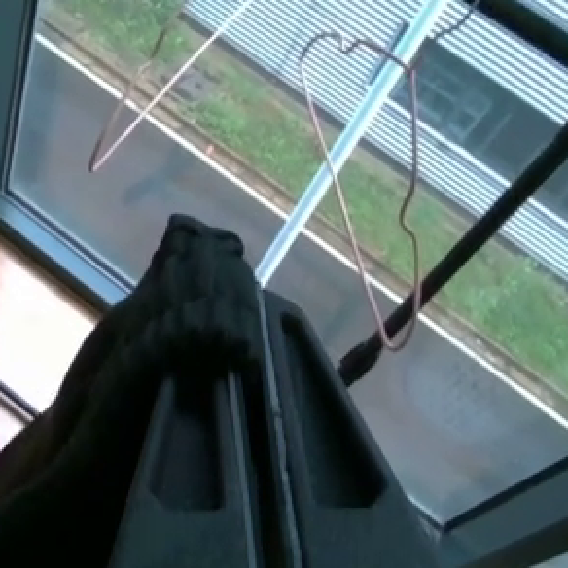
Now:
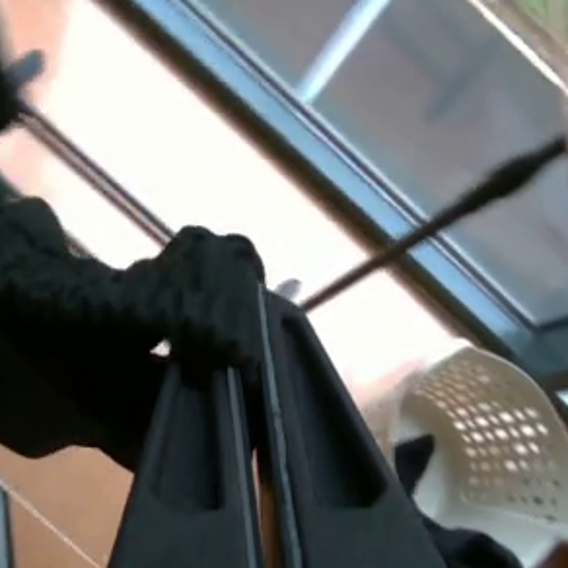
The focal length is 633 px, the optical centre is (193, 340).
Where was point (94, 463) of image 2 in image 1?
out of view
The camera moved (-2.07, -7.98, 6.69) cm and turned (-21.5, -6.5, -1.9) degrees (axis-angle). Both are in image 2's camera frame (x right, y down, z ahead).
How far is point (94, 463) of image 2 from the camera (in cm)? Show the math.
In image 1: out of view, so can't triangulate
Estimated depth: about 123.2 cm
